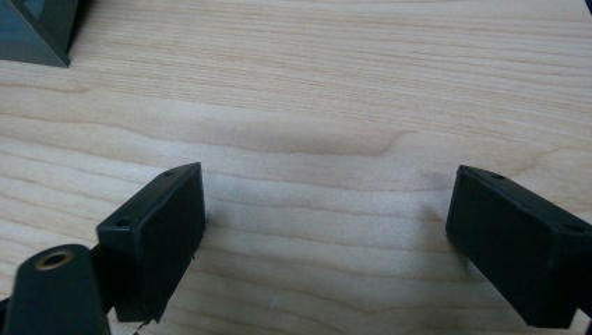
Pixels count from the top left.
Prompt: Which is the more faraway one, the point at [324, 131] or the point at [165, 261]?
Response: the point at [324, 131]

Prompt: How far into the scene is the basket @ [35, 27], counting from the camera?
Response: 12.4 cm

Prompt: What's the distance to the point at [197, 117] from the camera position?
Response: 12.2 cm

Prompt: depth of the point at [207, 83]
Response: 13.1 cm

